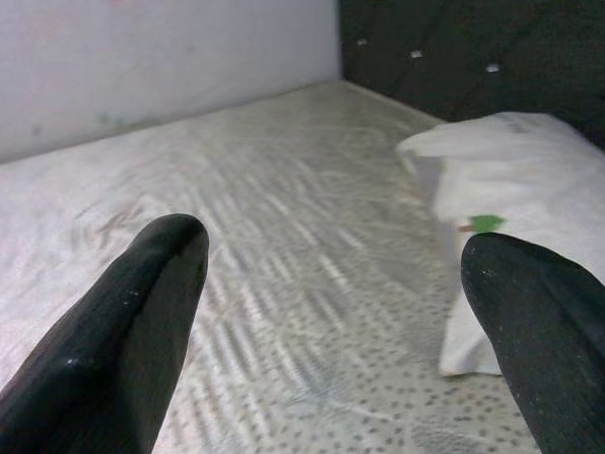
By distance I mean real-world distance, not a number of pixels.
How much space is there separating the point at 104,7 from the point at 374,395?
119.3cm

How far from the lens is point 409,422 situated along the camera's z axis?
477 mm

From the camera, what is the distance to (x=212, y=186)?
3.162 feet

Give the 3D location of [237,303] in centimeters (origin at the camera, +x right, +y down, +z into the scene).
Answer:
(-10.3, 12.0, 65.7)

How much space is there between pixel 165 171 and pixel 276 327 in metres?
0.606

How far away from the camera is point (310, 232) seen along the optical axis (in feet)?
2.591

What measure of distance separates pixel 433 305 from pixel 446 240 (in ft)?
0.326

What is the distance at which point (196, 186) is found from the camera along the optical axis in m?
0.970

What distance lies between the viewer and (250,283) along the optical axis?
689 mm

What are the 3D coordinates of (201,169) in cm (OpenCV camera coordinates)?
(-25.2, -14.4, 103.5)

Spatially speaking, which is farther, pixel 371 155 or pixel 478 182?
pixel 371 155

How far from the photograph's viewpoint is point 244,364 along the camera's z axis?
56.4cm

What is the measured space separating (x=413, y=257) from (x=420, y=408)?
0.906 ft

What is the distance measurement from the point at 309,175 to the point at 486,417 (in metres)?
0.630

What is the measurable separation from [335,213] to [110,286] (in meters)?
0.767

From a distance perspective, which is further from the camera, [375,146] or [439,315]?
[375,146]

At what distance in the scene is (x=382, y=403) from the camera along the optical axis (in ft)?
1.636

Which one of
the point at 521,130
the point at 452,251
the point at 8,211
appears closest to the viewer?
the point at 452,251

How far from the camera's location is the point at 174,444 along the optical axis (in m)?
0.485

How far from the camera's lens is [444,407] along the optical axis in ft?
1.595

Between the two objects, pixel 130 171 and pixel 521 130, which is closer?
pixel 521 130

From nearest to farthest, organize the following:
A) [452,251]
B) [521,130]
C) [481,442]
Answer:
[481,442] → [452,251] → [521,130]

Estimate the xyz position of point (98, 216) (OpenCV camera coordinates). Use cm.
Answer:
(-43.9, -2.2, 90.0)
